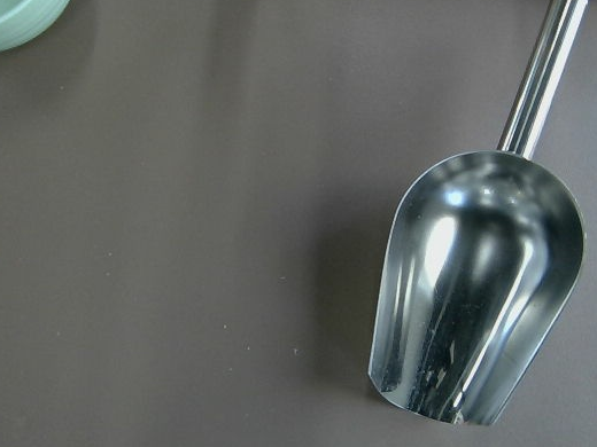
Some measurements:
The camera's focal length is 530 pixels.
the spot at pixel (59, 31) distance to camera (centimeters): 35.4
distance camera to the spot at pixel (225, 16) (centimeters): 34.7
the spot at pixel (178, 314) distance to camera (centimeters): 31.6
